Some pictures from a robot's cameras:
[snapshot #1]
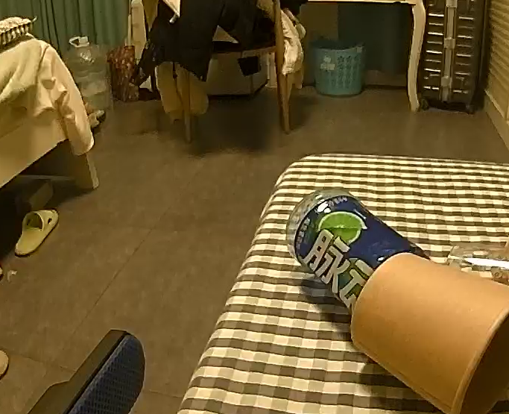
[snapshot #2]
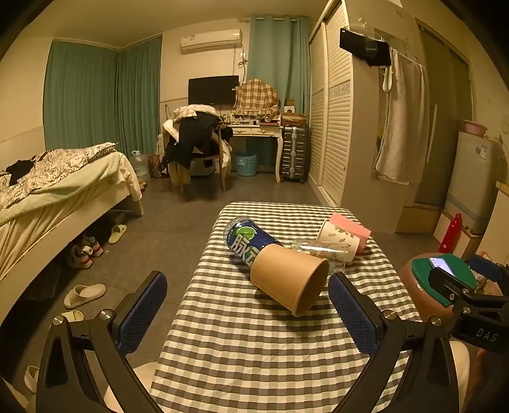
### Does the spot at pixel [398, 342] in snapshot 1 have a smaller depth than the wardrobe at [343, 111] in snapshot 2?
yes

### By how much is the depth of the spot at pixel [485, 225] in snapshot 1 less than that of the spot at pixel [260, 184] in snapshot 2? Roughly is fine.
1.9 meters

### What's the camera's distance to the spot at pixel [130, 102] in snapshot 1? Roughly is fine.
2.8 meters

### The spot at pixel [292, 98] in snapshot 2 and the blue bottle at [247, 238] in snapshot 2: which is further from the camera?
the spot at pixel [292, 98] in snapshot 2

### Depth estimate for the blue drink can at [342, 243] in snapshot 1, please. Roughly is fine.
0.3 meters

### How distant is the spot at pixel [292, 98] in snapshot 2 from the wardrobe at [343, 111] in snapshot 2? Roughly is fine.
1.3 meters

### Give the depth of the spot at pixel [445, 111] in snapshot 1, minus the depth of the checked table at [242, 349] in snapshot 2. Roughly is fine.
2.1 meters

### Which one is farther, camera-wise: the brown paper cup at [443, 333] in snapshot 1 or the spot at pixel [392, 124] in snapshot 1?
the spot at pixel [392, 124] in snapshot 1

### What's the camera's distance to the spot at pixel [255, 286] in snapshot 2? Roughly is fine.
0.3 meters

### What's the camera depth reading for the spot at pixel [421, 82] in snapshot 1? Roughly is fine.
2.3 meters

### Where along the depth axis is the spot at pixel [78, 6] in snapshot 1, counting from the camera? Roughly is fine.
3.1 meters

